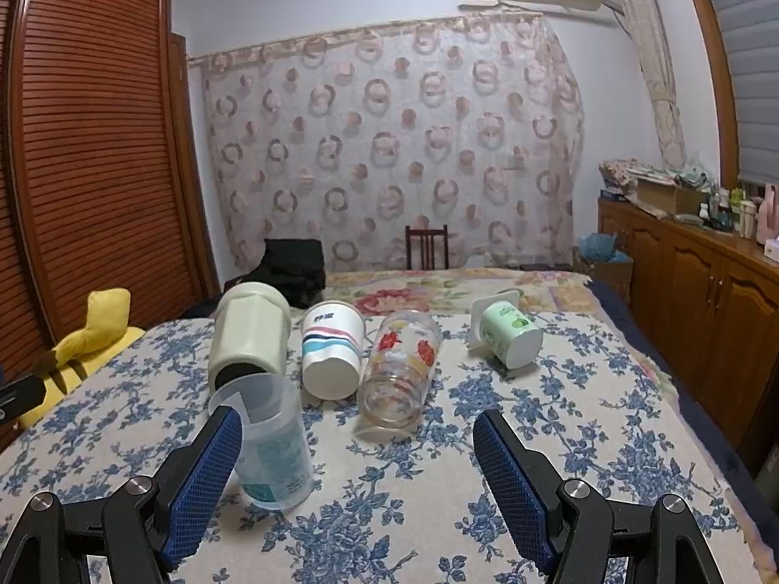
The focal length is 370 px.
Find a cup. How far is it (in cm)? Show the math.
Pixel: (332, 331)
Edge pixels: (302, 350), (361, 350)
Size in the image = 361 − 302 = 59 px
Physical size ≈ 5.3 cm
Distance = focal length × physical size / size in the image = 370 × 5.3 / 59 = 33.2 cm
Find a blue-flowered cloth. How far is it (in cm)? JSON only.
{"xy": [395, 583], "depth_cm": 16.2}
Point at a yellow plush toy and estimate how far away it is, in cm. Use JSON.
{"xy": [105, 334], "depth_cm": 65.2}
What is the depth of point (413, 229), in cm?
207.1
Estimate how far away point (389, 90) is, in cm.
178.1
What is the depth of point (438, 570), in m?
0.166
